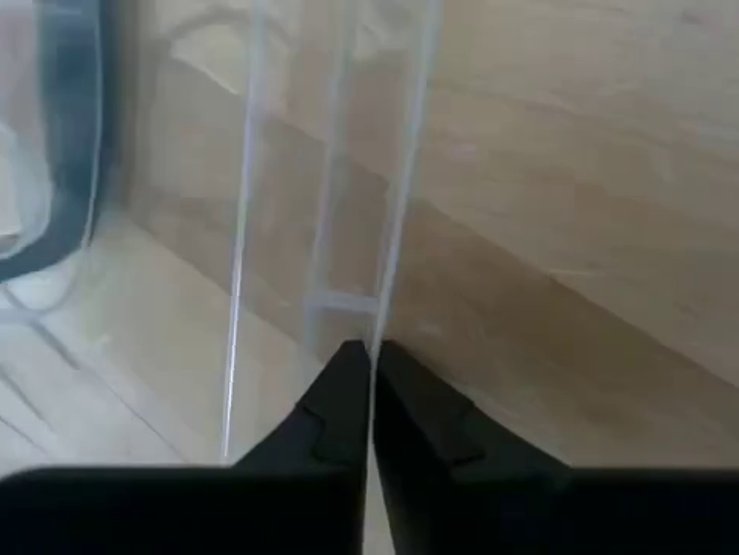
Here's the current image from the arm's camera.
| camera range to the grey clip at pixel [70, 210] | 13.6 cm |
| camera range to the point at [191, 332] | 13.1 cm |
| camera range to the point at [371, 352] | 10.6 cm |
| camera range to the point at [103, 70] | 12.0 cm |
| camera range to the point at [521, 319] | 10.0 cm |
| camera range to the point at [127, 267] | 13.4 cm |
